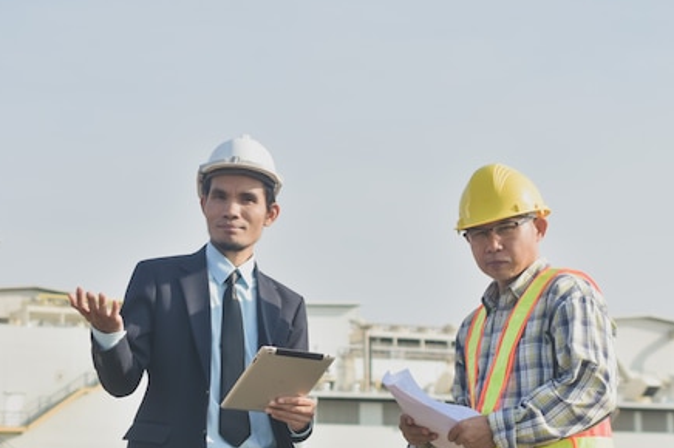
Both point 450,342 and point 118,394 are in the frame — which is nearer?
point 118,394

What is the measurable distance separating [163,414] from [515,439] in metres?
1.29

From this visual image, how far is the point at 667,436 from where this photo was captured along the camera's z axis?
2041 inches

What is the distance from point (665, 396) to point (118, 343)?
52.5m

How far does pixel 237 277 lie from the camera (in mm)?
5138

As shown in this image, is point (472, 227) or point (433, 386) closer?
point (472, 227)

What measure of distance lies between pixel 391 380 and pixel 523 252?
0.65 meters

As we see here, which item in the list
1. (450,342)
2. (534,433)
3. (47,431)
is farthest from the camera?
(450,342)

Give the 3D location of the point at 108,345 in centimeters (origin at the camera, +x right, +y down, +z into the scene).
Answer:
(-80, 43, 467)

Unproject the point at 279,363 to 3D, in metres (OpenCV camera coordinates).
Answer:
(-0.20, 0.47, 4.51)

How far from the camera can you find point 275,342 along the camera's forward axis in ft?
16.8

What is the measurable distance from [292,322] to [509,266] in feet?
3.08

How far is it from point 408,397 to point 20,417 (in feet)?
130

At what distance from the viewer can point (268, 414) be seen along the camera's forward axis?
4.95 meters

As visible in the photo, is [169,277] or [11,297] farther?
[11,297]

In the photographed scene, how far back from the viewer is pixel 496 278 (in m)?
4.80

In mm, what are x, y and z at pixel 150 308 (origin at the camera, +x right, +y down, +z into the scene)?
(-700, 317, 5019)

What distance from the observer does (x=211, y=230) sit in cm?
514

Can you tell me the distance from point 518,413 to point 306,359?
0.73 meters

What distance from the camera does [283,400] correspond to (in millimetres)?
4712

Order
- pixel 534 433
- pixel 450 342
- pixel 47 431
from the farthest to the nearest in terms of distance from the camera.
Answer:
pixel 450 342 → pixel 47 431 → pixel 534 433

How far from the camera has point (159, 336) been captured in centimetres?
497

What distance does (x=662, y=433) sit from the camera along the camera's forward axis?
5182 centimetres
